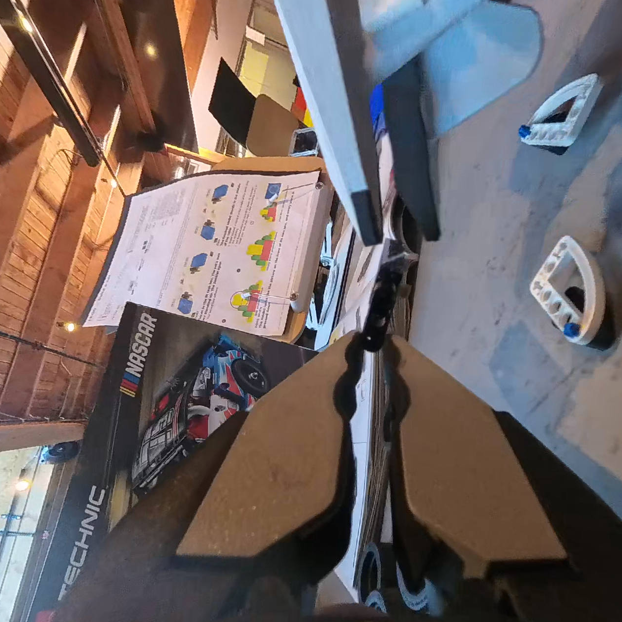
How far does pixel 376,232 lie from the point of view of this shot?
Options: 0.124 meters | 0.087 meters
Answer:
0.124 meters
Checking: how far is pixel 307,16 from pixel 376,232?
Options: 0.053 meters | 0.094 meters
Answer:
0.053 meters
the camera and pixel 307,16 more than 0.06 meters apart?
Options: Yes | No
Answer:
Yes
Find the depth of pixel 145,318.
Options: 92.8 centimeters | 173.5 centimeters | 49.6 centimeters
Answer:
49.6 centimeters
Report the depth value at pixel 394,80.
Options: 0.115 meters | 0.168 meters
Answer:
0.168 meters
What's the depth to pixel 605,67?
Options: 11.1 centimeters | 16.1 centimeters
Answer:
16.1 centimeters
